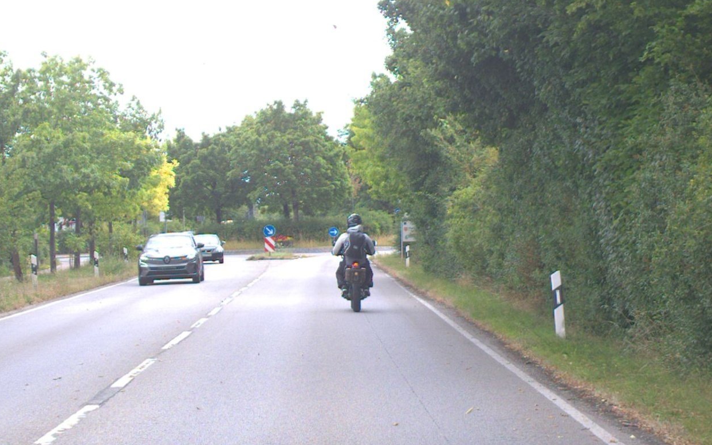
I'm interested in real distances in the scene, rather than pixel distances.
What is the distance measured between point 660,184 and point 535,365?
123 inches

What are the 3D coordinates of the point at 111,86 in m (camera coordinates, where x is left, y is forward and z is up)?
(8.37, 67.14, 4.62)

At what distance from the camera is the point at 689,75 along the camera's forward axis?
18.7 meters

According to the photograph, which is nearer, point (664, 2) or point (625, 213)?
point (664, 2)

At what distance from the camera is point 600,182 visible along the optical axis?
2612 centimetres

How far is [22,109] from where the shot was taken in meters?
56.5

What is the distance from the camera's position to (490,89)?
33.4m

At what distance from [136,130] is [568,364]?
45677 millimetres

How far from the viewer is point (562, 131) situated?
27.7m

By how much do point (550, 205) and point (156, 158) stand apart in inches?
1786

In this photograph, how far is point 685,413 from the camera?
1555 centimetres

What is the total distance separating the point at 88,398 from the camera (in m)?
17.0

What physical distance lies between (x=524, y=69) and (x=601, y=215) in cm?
460

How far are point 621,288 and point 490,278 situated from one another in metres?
18.8

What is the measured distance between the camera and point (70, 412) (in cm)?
1580

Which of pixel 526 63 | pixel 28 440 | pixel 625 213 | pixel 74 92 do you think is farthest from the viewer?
pixel 74 92

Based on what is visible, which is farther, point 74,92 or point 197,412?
point 74,92

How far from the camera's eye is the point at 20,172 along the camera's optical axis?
167 ft

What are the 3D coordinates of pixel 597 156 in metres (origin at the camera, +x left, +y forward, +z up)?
(-2.98, 24.33, 0.82)

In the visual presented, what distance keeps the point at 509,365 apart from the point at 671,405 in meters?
5.74

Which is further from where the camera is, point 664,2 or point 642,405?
point 664,2

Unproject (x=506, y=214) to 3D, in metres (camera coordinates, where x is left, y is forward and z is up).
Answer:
(-3.04, 39.86, 0.17)

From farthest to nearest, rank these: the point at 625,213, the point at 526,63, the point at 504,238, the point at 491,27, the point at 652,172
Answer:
the point at 504,238
the point at 526,63
the point at 491,27
the point at 625,213
the point at 652,172
